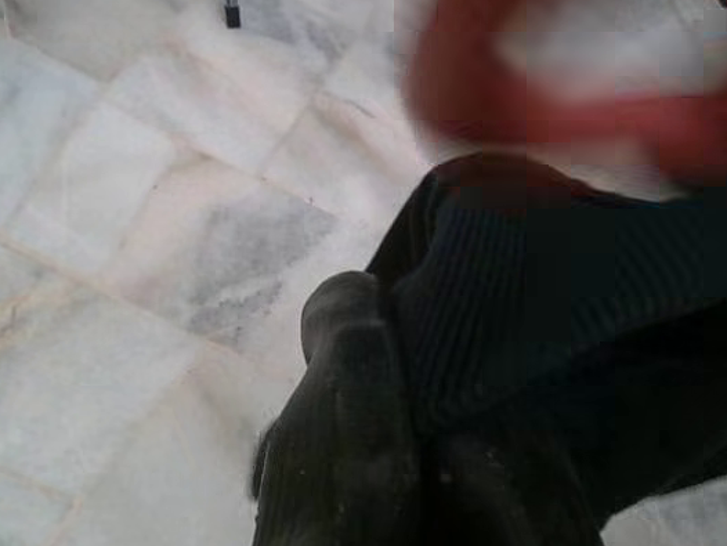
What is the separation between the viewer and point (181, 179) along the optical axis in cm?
75.3

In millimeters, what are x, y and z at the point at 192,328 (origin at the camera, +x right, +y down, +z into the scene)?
(-204, 67, 674)

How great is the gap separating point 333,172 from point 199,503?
1.511 ft

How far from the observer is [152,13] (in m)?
0.86

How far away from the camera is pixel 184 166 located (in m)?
0.76

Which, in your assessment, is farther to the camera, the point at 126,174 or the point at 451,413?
the point at 126,174

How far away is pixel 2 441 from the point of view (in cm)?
58.9

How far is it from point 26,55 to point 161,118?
0.22 m

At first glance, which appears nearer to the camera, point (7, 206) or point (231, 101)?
point (7, 206)

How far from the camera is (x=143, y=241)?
0.71 metres

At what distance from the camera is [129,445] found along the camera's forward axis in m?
0.61

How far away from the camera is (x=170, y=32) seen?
2.796 ft

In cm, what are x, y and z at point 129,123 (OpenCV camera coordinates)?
(-32.4, -20.7, 77.5)

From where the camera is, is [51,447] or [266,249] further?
[266,249]

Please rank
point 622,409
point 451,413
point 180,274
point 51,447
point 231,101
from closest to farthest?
point 451,413 → point 622,409 → point 51,447 → point 180,274 → point 231,101

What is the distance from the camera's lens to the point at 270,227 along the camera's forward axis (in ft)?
2.45

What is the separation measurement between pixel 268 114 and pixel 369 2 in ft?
1.00

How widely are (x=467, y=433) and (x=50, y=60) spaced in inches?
36.56

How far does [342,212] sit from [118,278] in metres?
0.30

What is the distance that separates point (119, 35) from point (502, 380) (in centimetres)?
93.5

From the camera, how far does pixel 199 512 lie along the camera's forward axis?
600mm

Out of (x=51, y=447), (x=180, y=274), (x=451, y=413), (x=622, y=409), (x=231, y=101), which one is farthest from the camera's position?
(x=231, y=101)

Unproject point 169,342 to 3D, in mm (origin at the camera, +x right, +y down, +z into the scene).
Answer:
(-229, 82, 662)
